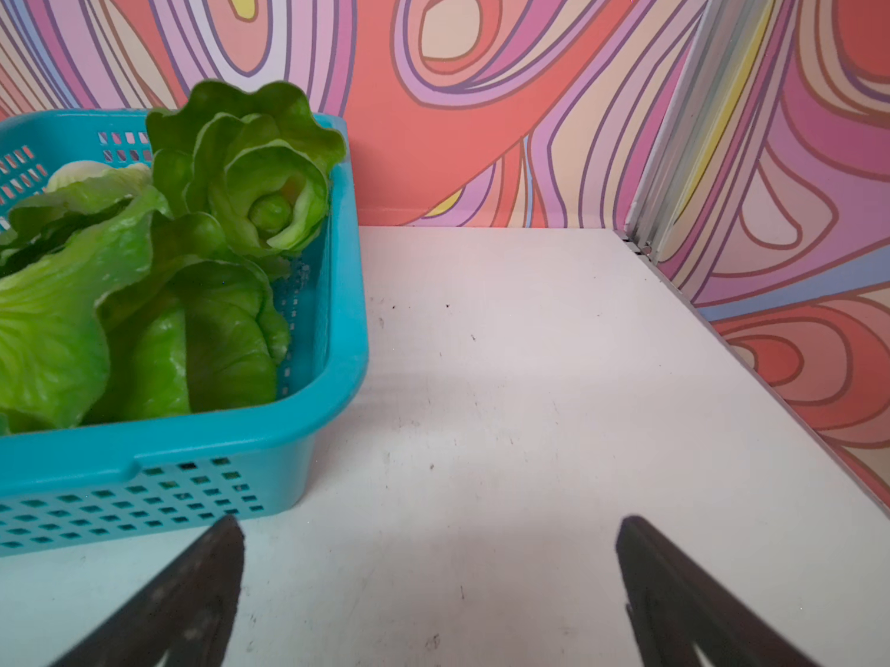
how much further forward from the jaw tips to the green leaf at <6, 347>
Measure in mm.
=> Still 58 mm.
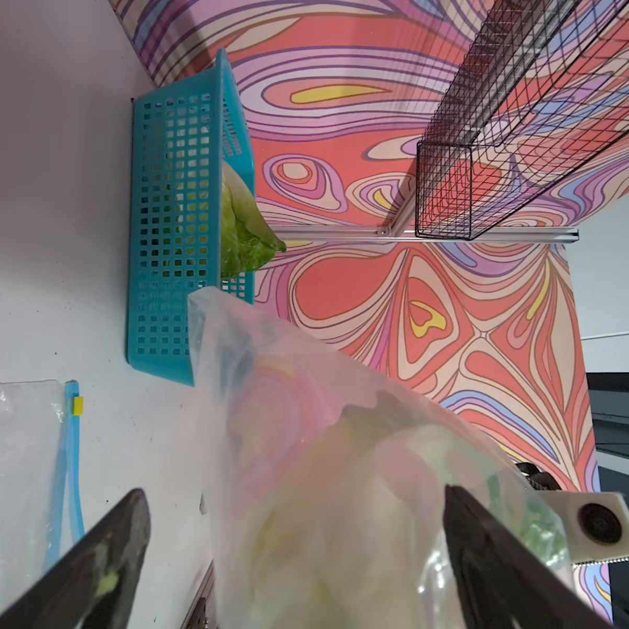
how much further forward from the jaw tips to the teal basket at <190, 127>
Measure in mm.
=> Still 341 mm.
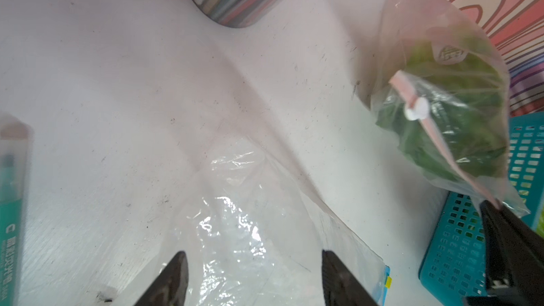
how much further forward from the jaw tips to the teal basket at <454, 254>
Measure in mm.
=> Still 163 mm.
